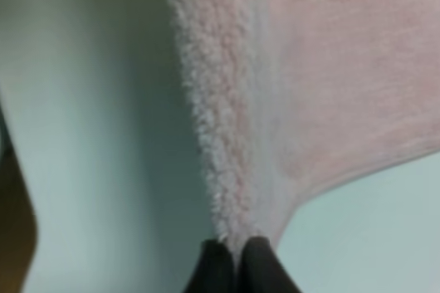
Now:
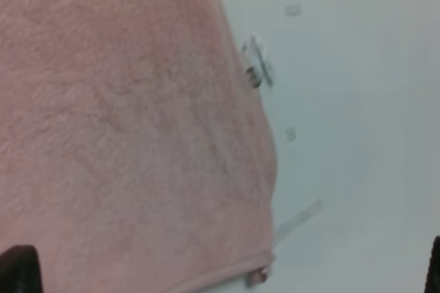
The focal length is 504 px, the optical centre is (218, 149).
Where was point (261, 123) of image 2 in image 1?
out of view
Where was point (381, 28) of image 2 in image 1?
out of view
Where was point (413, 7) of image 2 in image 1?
out of view
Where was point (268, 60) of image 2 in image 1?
out of view
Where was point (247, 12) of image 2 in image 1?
out of view
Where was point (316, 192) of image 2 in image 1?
out of view
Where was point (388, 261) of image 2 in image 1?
out of view
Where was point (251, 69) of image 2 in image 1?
out of view
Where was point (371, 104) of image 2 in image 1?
out of view
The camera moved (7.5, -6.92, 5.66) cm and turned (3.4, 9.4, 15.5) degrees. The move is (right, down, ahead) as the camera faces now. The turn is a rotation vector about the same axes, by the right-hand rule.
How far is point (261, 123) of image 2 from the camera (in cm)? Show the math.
Match in image 1: out of view, so can't triangulate
Depth ≈ 26.4 cm
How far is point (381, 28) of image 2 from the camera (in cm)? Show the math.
Match in image 1: out of view, so can't triangulate
Depth ≈ 31.4 cm
